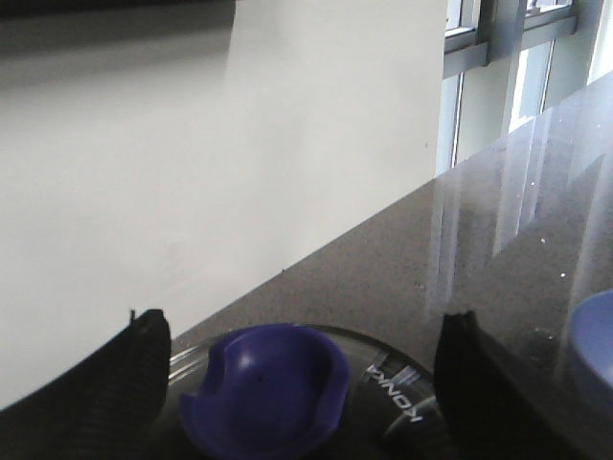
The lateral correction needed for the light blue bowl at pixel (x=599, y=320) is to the right.
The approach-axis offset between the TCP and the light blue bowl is 27 centimeters.
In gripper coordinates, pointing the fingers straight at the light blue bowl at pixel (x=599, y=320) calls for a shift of 27 centimeters right and 17 centimeters down.
